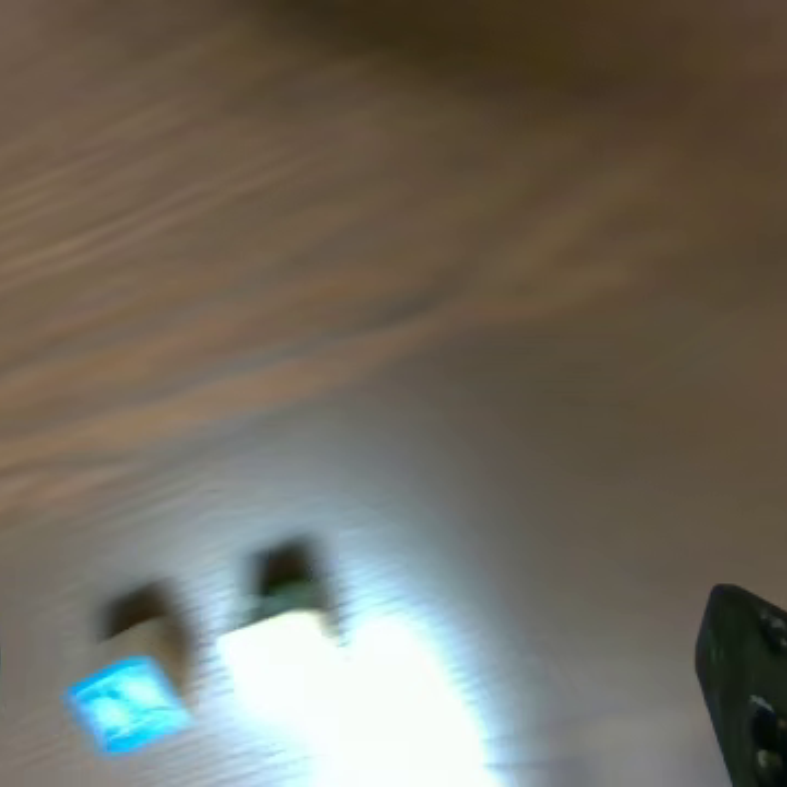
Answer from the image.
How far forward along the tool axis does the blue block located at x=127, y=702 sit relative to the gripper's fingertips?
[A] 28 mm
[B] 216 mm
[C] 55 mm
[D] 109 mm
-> D
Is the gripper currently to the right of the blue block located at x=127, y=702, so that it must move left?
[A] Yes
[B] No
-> A
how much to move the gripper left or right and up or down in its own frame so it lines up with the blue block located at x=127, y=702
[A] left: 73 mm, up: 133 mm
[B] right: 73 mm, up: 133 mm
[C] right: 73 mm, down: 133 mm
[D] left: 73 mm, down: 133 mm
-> D
